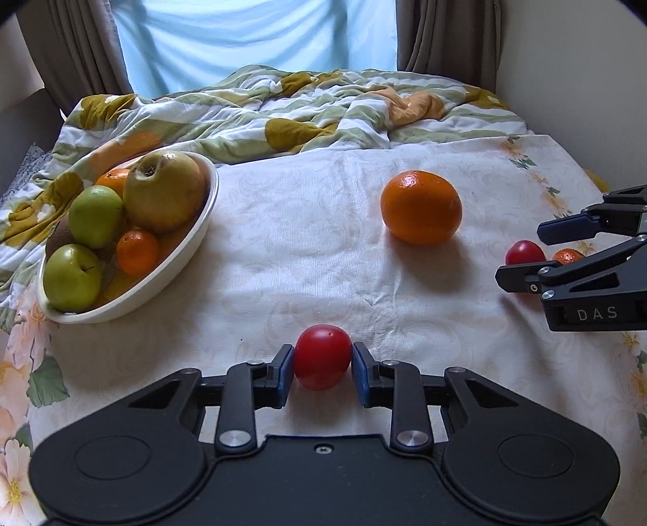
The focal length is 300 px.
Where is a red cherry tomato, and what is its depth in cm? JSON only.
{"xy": [322, 349], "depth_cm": 13.5}
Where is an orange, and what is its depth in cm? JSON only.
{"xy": [421, 207], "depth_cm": 18.0}
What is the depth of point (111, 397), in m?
0.152
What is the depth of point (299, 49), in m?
1.060
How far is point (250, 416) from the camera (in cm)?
7.0
